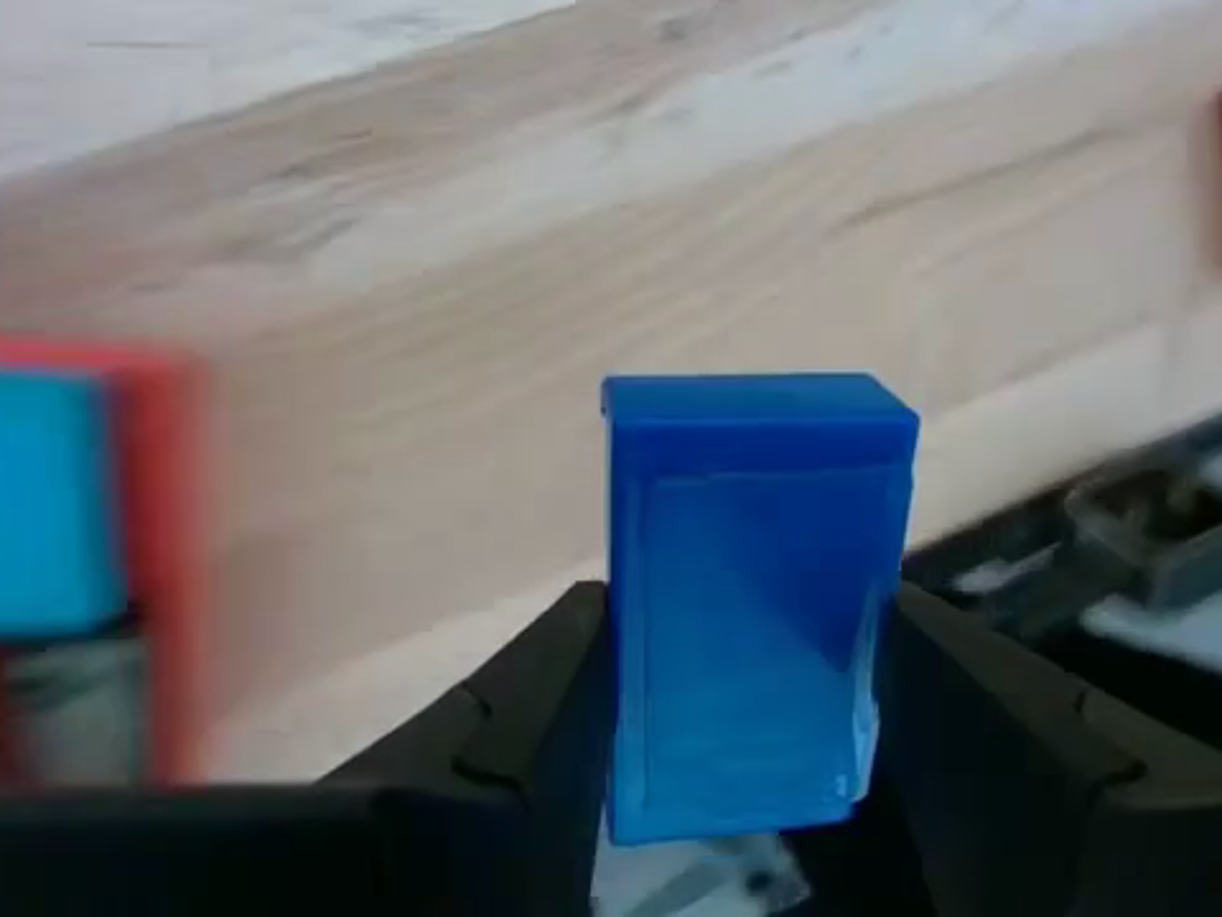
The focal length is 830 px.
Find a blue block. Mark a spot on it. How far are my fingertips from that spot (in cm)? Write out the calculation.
Where the fingertips would meet: pixel (740, 611), depth ≈ 11.0 cm
Blue block: pixel (762, 459), depth ≈ 9.0 cm
Ahead = object depth - fingertip depth = 9.0 - 11.0 = -2.0 cm
Right of the fingertips ≈ 0.1 cm
Down from the fingertips ≈ -2.0 cm
Total distance = √(ahead² + right² + down²) = √((-2.0)² + 0.1² + (-2.0)²) = 2.8 cm
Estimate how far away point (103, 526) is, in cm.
17.9
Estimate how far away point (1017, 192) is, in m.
0.23
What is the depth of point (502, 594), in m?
0.23
